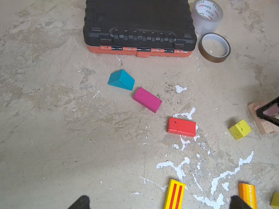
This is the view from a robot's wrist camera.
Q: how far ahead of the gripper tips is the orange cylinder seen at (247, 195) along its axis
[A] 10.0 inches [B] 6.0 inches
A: B
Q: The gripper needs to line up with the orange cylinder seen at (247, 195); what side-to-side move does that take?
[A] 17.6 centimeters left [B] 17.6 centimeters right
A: B
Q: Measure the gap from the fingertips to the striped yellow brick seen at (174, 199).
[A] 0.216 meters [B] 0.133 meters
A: A
